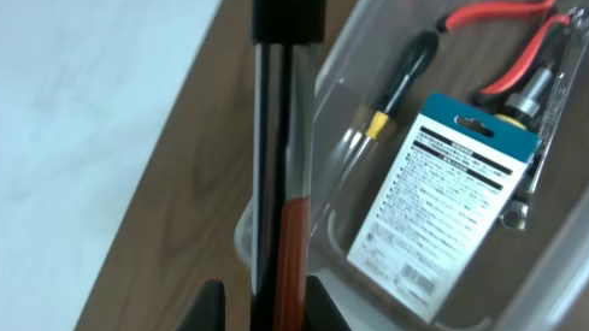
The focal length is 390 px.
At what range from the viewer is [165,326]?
438 millimetres

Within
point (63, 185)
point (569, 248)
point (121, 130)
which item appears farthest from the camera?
point (121, 130)

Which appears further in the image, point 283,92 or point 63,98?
point 63,98

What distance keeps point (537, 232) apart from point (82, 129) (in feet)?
1.40

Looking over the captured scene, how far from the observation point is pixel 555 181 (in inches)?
11.27

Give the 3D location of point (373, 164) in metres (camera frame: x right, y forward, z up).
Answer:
(0.070, 0.352, 0.001)

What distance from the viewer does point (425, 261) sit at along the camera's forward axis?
286mm

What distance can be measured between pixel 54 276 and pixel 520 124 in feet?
1.67

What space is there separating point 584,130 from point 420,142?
0.376 ft

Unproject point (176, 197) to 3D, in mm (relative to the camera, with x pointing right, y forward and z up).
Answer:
(-142, 464, -39)

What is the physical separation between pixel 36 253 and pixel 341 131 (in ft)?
1.19

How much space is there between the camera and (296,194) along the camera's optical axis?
73 millimetres

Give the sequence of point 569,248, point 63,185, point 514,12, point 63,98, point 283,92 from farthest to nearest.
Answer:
point 63,185
point 63,98
point 514,12
point 569,248
point 283,92

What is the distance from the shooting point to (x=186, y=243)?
0.44 metres

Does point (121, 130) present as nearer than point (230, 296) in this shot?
No

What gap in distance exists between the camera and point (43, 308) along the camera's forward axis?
18.32 inches

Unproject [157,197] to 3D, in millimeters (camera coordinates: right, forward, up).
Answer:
(-172, 480, -40)

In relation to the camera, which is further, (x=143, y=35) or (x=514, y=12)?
(x=143, y=35)

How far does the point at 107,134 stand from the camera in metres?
0.43

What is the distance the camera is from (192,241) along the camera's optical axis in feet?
1.45

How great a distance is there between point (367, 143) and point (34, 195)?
1.132ft

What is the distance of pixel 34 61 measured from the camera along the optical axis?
0.34 m

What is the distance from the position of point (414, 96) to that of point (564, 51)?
4.29 inches
